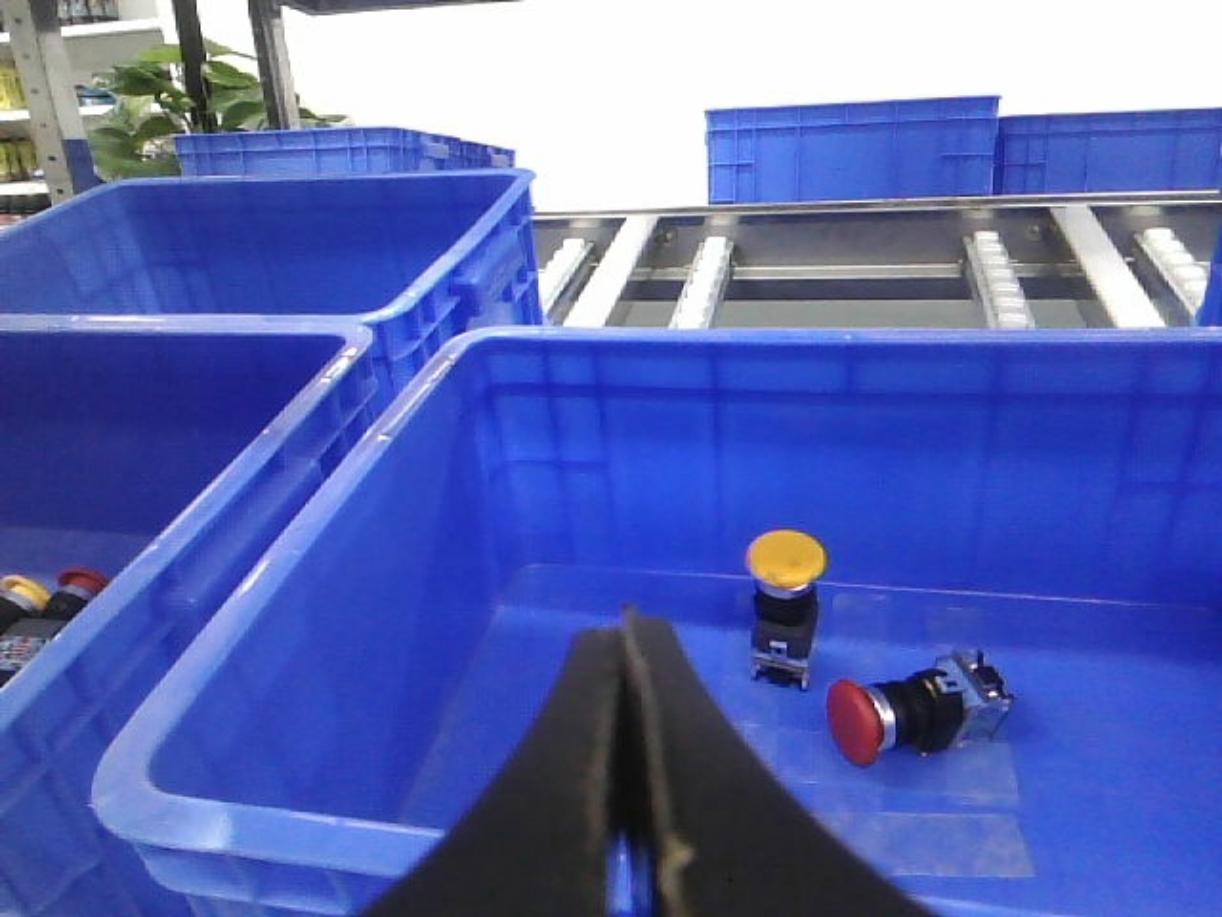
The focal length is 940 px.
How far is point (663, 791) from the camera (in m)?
0.077
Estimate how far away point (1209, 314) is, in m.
0.720
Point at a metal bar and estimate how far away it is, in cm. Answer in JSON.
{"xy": [1127, 304], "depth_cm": 82.5}
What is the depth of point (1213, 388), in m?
0.447
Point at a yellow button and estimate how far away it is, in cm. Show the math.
Position in the image: (787, 558)
Opposite edges: (747, 559), (827, 559)
Size in pixels = 827 − 747 = 80 px
Actual size ≈ 3.9 cm
Depth = focal length × actual size ÷ size in pixels = 940 × 3.9 ÷ 80 = 45.8 cm
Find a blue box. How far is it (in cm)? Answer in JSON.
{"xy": [1012, 491], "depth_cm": 49.5}
